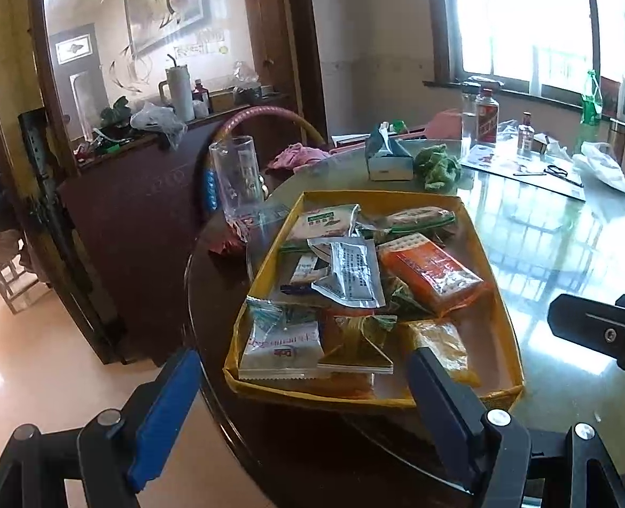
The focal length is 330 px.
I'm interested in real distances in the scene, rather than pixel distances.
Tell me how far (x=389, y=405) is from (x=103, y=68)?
59.77 inches

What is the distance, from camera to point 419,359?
0.335ft

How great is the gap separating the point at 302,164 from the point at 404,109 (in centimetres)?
132.9

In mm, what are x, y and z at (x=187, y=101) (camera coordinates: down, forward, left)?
(-666, 1246, 535)

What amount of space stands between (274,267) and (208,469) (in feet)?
2.930

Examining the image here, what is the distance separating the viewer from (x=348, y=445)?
236 millimetres

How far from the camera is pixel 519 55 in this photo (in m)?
1.277

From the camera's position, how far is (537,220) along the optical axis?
1.519ft

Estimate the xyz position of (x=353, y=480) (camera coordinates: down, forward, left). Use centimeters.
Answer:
(17.5, 21.1, -3.3)

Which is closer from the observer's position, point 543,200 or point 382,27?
point 543,200

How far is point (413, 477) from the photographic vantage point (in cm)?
20.5

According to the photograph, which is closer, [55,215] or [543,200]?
[543,200]

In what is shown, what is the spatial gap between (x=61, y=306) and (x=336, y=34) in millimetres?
2422

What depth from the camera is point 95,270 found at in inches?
42.53

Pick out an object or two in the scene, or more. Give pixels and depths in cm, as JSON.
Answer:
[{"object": "cluttered sideboard", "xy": [158, 169], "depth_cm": 118.9}]

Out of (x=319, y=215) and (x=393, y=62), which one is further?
(x=393, y=62)

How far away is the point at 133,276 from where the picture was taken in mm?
1175

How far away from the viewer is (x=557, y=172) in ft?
2.077
